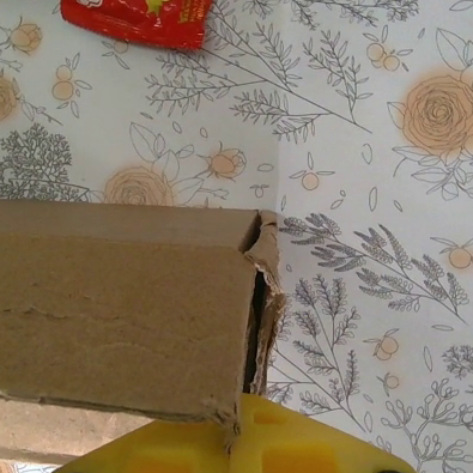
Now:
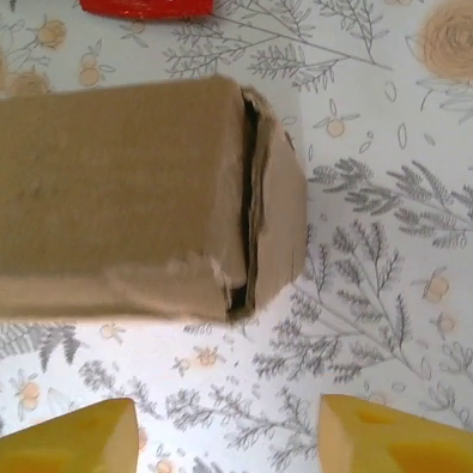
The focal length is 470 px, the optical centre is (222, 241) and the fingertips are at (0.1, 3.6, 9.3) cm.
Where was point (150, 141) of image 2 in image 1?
[166, 291]
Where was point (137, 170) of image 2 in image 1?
[151, 314]
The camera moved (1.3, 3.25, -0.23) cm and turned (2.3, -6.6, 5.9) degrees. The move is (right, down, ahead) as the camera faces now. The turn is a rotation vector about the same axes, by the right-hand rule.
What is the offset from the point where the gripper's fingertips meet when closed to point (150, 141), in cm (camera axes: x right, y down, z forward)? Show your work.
In image 1: (166, 291)
Lens distortion: small
Corrected for the turn = (166, 291) rotated by (-2.3, 6.6, -5.9) degrees = (227, 312)
Disparity in y = 312 - 141 = 171 px
Pixels from centre = 312 - 241 = 71 px
Depth = (focal length * move down - pixels from centre * move ahead) / disparity = (470 * 3.25 - 71 * (-0.23)) / 171 = (1527.5 - (-16.33)) / 171 = 1543.83 / 171 = 9.0 cm
Right of the camera = (x - centre x) * depth / focal length = (150 - 222) * 9.0 / 470 = -1.4 cm
Down from the camera = (y - centre y) * depth / focal length = (141 - 241) * 9.0 / 470 = -1.9 cm
From the fingertips = (right, down, depth) - fingertips = (-1.4, -1.9, 9.0) - (0.1, 3.6, 9.3) = (-1.5, -5.5, -0.3) cm
If I closed now, would that point be between the fingertips? no
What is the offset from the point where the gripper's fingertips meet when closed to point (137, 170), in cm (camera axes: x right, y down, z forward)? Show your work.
In image 1: (151, 314)
Lens distortion: small
Corrected for the turn = (151, 314) rotated by (-2.3, 6.6, -5.9) degrees = (214, 337)
Disparity in y = 337 - 170 = 167 px
Pixels from centre = 337 - 241 = 96 px
Depth = (focal length * move down - pixels from centre * move ahead) / disparity = (470 * 3.25 - 96 * (-0.23)) / 167 = (1527.5 - (-22.08)) / 167 = 1549.58 / 167 = 9.3 cm
Right of the camera = (x - centre x) * depth / focal length = (137 - 222) * 9.3 / 470 = -1.7 cm
Down from the camera = (y - centre y) * depth / focal length = (170 - 241) * 9.3 / 470 = -1.4 cm
From the fingertips = (right, down, depth) - fingertips = (-1.7, -1.4, 9.3) - (0.1, 3.6, 9.3) = (-1.8, -5.0, 0.0) cm
If I closed now, would that point be between the fingertips? no
